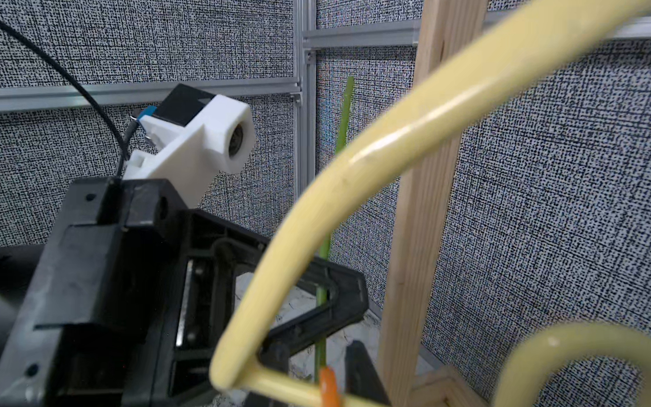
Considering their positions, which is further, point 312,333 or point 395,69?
point 395,69

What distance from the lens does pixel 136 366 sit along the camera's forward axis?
0.103 m

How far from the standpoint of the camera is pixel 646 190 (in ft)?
0.949

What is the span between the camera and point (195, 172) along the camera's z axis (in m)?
0.155

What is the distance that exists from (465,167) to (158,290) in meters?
0.425

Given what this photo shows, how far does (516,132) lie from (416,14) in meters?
0.218

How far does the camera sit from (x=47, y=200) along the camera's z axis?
50.1 centimetres

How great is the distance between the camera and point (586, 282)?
346mm

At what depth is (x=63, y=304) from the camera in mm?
88

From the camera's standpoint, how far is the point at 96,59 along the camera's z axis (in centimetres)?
47.3

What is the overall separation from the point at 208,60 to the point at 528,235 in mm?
596

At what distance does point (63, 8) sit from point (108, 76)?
98 mm

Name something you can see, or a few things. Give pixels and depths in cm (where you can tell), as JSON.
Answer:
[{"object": "clothes hanger", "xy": [406, 125]}, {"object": "orange clip", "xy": [331, 400], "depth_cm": 7.2}]

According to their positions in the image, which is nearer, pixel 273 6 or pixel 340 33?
pixel 340 33

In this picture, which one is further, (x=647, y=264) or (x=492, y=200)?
(x=492, y=200)

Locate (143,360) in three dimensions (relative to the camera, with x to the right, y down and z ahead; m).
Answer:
(-0.064, 0.051, 0.104)

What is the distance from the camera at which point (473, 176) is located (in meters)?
0.430

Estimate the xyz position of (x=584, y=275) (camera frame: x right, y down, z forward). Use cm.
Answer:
(29.0, 7.4, 34.7)
